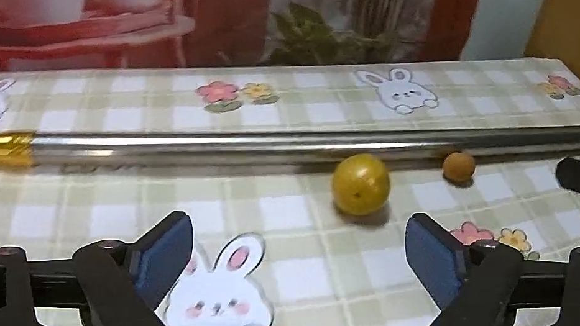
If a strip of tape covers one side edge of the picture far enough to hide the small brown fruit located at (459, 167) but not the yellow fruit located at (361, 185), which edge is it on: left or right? right
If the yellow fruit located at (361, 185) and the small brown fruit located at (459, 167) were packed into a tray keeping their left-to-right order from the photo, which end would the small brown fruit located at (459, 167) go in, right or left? right
